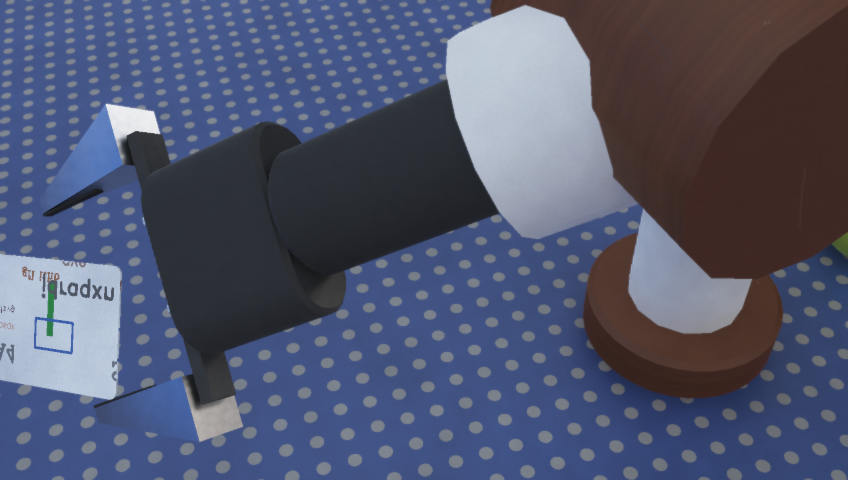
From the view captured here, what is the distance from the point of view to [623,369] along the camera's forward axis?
56.9cm

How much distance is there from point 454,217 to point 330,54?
0.58m

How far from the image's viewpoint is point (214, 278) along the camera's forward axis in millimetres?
322

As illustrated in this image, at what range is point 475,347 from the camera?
1.962 ft

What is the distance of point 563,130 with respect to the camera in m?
0.26

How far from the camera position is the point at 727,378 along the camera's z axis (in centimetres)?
55.1

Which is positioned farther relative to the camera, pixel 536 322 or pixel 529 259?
pixel 529 259

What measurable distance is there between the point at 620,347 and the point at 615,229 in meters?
0.14

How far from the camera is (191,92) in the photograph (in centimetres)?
80.8

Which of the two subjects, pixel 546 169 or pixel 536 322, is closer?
pixel 546 169

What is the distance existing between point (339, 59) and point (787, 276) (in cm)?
43.4

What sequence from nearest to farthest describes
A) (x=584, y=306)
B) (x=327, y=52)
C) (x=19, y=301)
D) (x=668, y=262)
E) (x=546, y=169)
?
1. (x=546, y=169)
2. (x=19, y=301)
3. (x=668, y=262)
4. (x=584, y=306)
5. (x=327, y=52)

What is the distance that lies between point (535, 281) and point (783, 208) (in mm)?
393

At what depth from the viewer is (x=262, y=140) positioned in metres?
0.32

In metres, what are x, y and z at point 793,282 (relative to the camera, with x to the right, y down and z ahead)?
(0.257, 0.030, 0.634)

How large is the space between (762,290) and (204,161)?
395 millimetres

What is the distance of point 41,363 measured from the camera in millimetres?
382

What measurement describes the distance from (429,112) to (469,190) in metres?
0.03

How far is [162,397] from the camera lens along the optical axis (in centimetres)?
34.3

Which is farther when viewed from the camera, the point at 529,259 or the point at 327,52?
the point at 327,52

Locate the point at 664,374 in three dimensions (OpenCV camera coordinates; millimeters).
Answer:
(145, 81, 551)

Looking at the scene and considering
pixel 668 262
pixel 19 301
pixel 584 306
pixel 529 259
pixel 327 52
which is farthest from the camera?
pixel 327 52

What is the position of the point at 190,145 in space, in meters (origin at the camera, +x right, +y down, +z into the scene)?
(-0.193, -0.078, 0.754)
